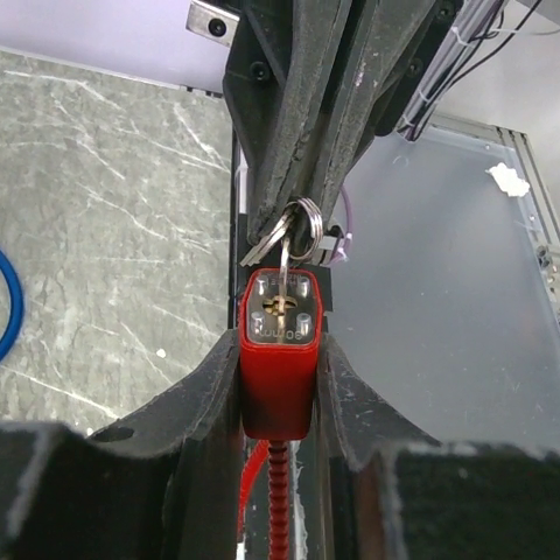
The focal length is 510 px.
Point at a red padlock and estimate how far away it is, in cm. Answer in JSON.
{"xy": [278, 329], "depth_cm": 11.2}
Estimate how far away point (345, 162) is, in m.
0.113
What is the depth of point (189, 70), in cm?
78.9
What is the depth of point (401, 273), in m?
0.721
